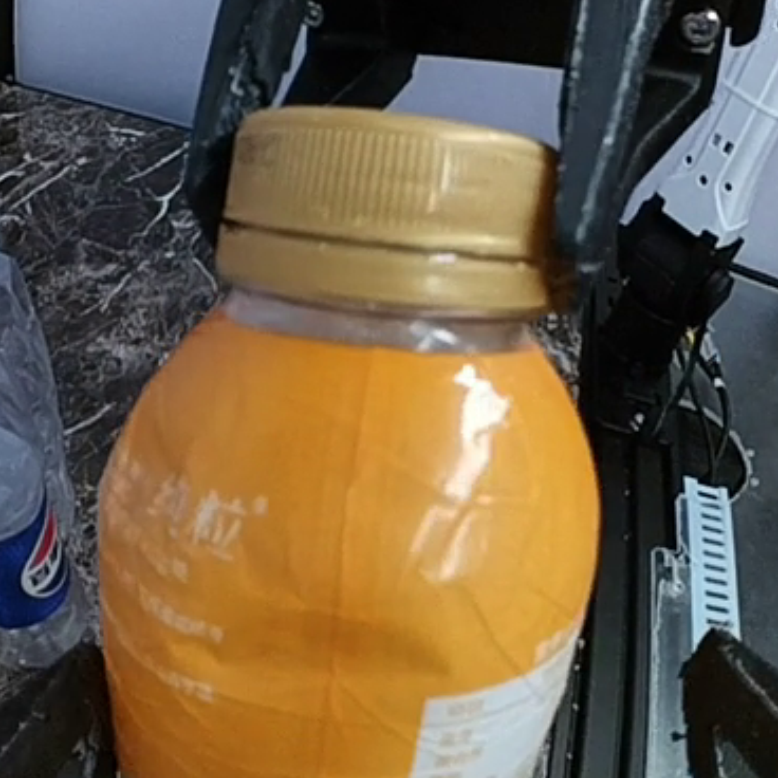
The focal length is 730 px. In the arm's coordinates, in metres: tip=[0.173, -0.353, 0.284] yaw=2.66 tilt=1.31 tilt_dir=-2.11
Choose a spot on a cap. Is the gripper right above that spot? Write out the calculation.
Cap: pixel (354, 204)
Going straight down, the gripper lands at: (404, 686)
Error right in the picture ≈ -0.019 m
Error up in the picture ≈ 0.021 m
Picture right, in the arm's axes = (cos(yaw), sin(yaw)) = (cos(2.66), sin(2.66)) = (-0.886, 0.463)
Picture up, in the arm's axes = (-sin(yaw), cos(yaw)) = (-0.463, -0.886)
Move = error right * picture right + error up * picture up = -0.019 * (-0.886, 0.463) + 0.021 * (-0.463, -0.886) = (0.007, -0.027) m
Goal = tip + move = (0.173, -0.353) + (0.007, -0.027) = (0.180, -0.380) m
Distance to move = sqrt(0.007^2 + (-0.027)^2) = 0.028 m
Lined up (within 0.02 m)? 0.028 >= 0.02, so no
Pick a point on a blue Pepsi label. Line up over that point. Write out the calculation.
Blue Pepsi label: pixel (11, 582)
Going straight down, the gripper lands at: (404, 686)
Error right in the picture ≈ -0.117 m
Error up in the picture ≈ 0.079 m
Picture right, in the arm's axes = (cos(yaw), sin(yaw)) = (cos(2.66), sin(2.66)) = (-0.886, 0.463)
Picture up, in the arm's axes = (-sin(yaw), cos(yaw)) = (-0.463, -0.886)
Move = error right * picture right + error up * picture up = -0.117 * (-0.886, 0.463) + 0.079 * (-0.463, -0.886) = (0.067, -0.124) m
Goal = tip + move = (0.173, -0.353) + (0.067, -0.124) = (0.240, -0.477) m
Distance to move = sqrt(0.067^2 + (-0.124)^2) = 0.141 m
Lined up before the move (within 0.02 m)? 0.141 >= 0.02, so no
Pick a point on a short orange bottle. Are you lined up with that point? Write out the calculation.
Short orange bottle: pixel (349, 497)
Going straight down, the gripper lands at: (404, 686)
Error right in the picture ≈ -0.015 m
Error up in the picture ≈ 0.001 m
Picture right, in the arm's axes = (cos(yaw), sin(yaw)) = (cos(2.66), sin(2.66)) = (-0.886, 0.463)
Picture up, in the arm's axes = (-sin(yaw), cos(yaw)) = (-0.463, -0.886)
Move = error right * picture right + error up * picture up = -0.015 * (-0.886, 0.463) + 0.001 * (-0.463, -0.886) = (0.013, -0.008) m
Goal = tip + move = (0.173, -0.353) + (0.013, -0.008) = (0.186, -0.361) m
Distance to move = sqrt(0.013^2 + (-0.008)^2) = 0.015 m
Lined up (within 0.02 m)? 0.015 < 0.02, so yes
